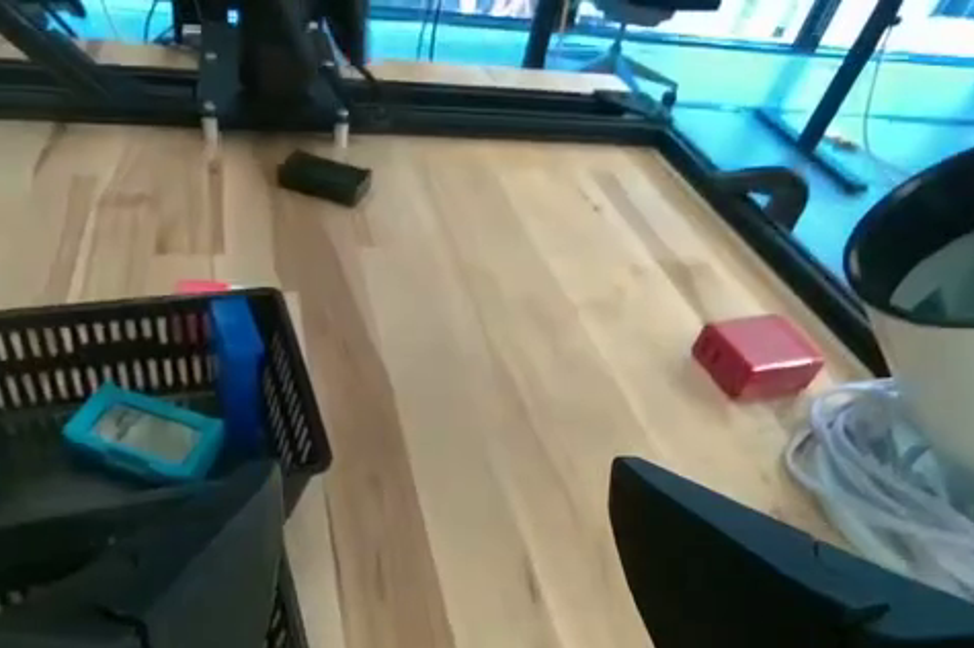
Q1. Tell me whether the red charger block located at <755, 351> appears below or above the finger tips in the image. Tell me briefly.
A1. The red charger block located at <755, 351> appears above the finger tips in the image.

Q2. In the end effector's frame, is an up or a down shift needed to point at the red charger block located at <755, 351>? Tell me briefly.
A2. Shift down.

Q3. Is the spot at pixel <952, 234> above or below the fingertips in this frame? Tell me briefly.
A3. In the frame, the spot at pixel <952, 234> is above the fingertips.

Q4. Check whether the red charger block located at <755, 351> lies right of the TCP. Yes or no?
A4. yes

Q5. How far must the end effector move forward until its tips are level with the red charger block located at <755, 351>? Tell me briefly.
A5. Around 26.4 cm to go.

